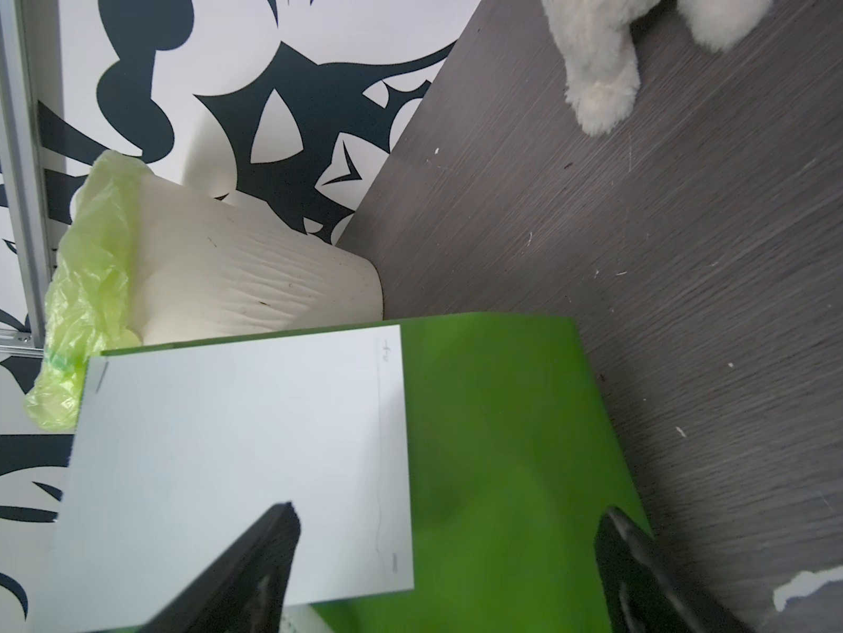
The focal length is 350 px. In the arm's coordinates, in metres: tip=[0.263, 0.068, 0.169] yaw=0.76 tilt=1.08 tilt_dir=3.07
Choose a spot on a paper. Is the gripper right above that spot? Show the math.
Paper: at (216, 431)
Going straight down, the gripper lands at: (688, 470)
Error right in the image ≈ -0.100 m
Error up in the image ≈ 0.018 m
Image right, in the arm's axes = (cos(yaw), sin(yaw)) = (cos(0.76), sin(0.76)) = (0.725, 0.689)
Image up, in the arm's axes = (-sin(yaw), cos(yaw)) = (-0.689, 0.725)
Move = error right × image right + error up × image up = -0.100 × (0.725, 0.689) + 0.018 × (-0.689, 0.725) = (-0.085, -0.056) m
Target = tip + move = (0.263, 0.068) + (-0.085, -0.056) = (0.178, 0.012) m
Length of the move = √((-0.085)² + (-0.056)²) = 0.102 m
Lined up (within 0.02 m)? 0.102 ≥ 0.02, so no
